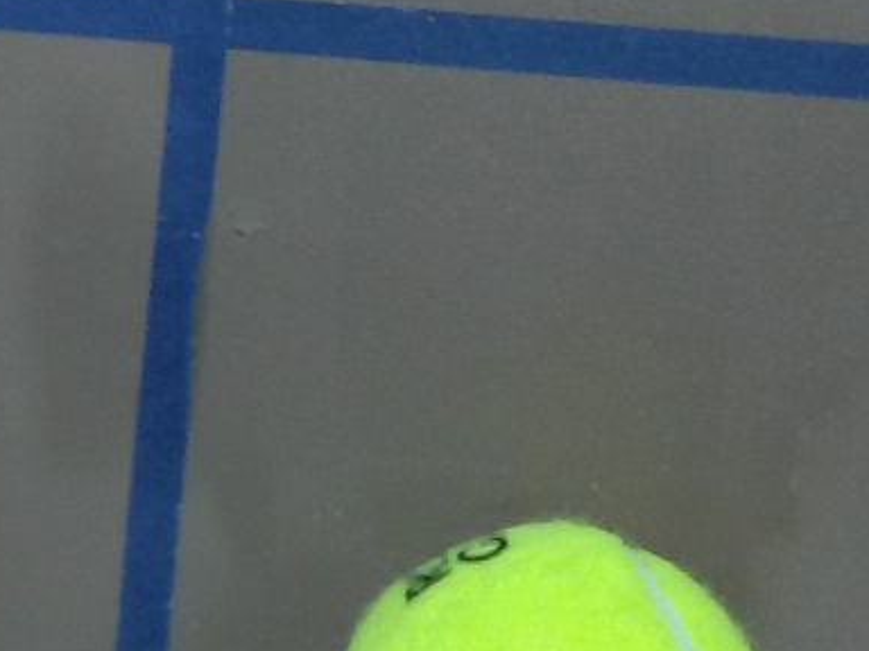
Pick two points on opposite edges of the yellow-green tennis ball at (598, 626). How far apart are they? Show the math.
Real span: about 5.6 cm
Endpoints: (360, 626), (736, 626)
Apparent span = 736 - 360 = 376 px
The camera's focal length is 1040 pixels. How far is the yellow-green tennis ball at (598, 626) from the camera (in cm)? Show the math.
Depth = focal length * real span / apparent span = 1040 * 5.6 / 376 = 15.5 cm
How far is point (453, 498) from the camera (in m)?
0.19
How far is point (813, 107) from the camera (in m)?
0.19
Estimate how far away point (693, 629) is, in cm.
14.7
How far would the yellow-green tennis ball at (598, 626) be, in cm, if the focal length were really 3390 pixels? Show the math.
Depth = focal length * real span / apparent span = 3390 * 5.6 / 376 = 50.5 cm
